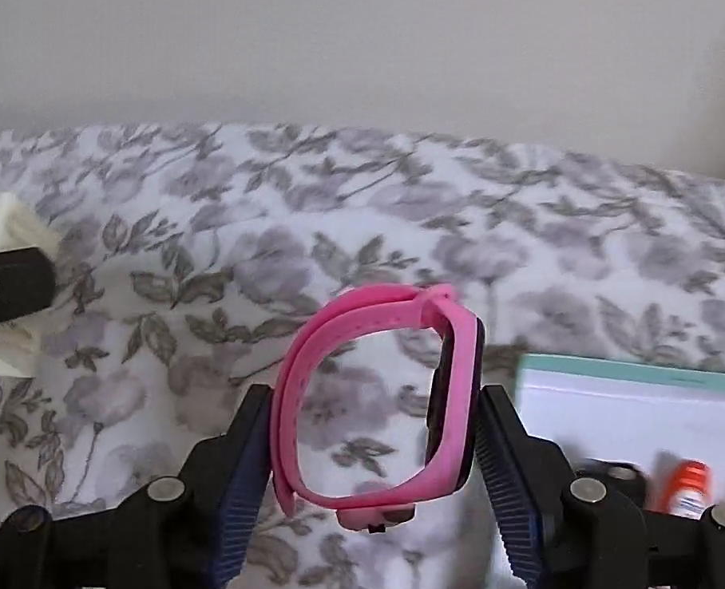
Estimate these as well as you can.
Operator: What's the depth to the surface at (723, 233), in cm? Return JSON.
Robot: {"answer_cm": 36}
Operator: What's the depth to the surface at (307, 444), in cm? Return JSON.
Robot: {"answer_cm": 28}
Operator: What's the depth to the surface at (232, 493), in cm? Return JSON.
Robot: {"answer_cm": 8}
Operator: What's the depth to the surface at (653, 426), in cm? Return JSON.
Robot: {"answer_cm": 26}
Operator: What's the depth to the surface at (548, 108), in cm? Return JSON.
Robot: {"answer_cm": 43}
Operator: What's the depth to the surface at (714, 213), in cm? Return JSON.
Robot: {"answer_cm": 37}
